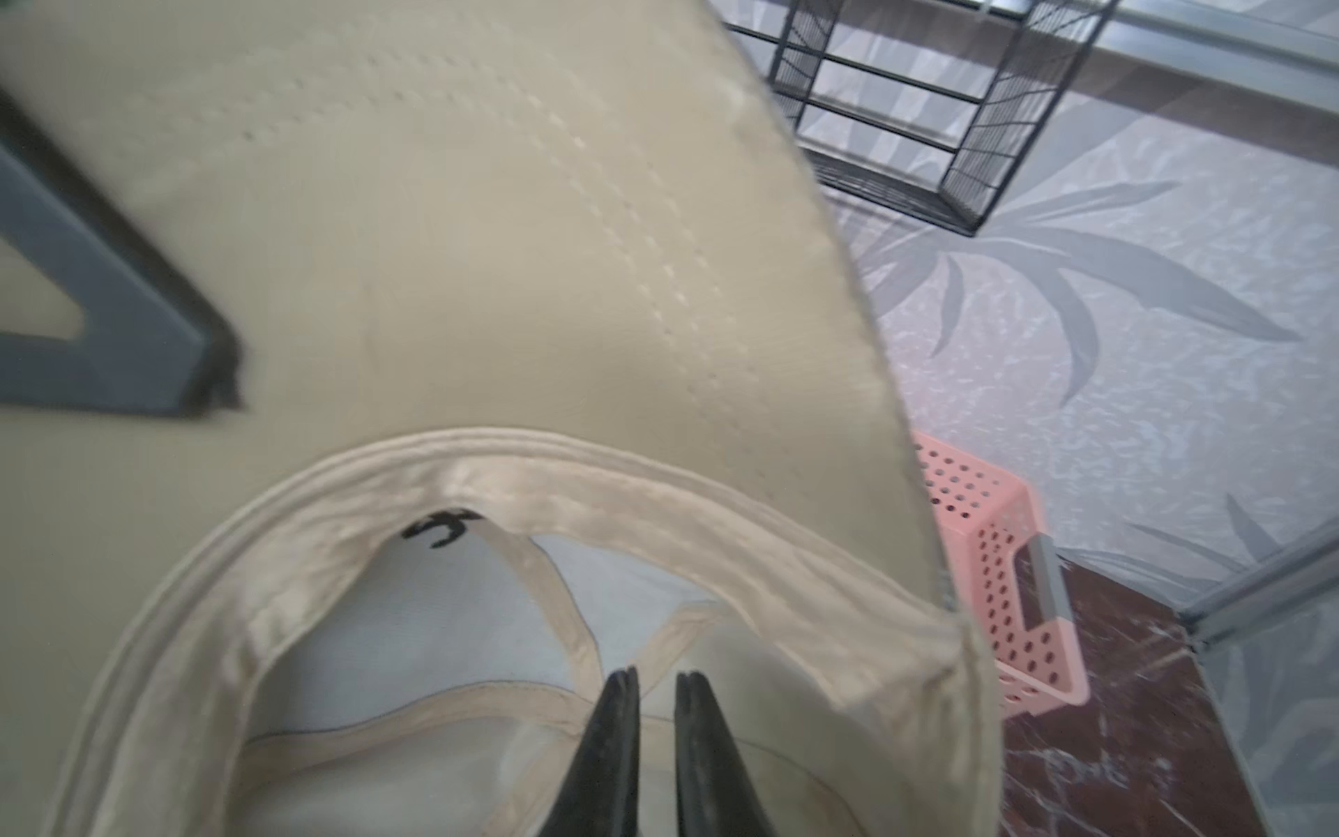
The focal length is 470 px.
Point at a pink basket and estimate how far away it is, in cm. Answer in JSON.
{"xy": [987, 513], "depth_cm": 46.5}
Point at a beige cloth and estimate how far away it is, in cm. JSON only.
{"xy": [485, 207], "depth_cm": 7.3}
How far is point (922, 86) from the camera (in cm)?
37.3
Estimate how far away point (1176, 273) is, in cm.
38.4
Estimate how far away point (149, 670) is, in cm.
8.9
